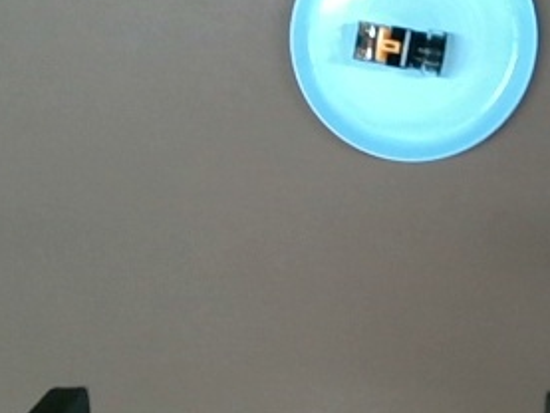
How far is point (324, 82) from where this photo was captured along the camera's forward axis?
594mm

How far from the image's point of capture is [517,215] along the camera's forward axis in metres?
0.590

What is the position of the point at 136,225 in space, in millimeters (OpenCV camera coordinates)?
(-114, 15, 663)

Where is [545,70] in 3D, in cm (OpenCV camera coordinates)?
(20.5, -10.3, 56.1)

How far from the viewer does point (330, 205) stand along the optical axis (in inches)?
24.48

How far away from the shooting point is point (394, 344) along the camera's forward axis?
63.6cm

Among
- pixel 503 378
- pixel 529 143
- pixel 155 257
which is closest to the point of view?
pixel 529 143

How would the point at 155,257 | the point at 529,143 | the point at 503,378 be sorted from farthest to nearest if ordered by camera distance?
1. the point at 155,257
2. the point at 503,378
3. the point at 529,143

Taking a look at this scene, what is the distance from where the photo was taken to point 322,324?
64.5 cm

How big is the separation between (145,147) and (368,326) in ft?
0.767

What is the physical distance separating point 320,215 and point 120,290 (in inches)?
7.34

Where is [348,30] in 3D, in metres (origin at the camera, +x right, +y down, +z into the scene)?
(0.057, -0.135, 0.582)

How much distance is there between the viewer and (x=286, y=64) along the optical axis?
60.5 centimetres

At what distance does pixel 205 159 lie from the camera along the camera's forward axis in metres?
0.637

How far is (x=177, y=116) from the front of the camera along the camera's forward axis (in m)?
0.634

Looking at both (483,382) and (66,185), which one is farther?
(66,185)

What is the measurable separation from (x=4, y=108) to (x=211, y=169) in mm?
183

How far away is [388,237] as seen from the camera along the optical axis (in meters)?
0.617

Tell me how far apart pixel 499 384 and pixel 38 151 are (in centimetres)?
42.7

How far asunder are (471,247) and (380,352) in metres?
0.117

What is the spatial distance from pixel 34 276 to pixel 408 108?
0.352m

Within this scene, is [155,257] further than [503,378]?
Yes

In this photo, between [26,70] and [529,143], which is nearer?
[529,143]
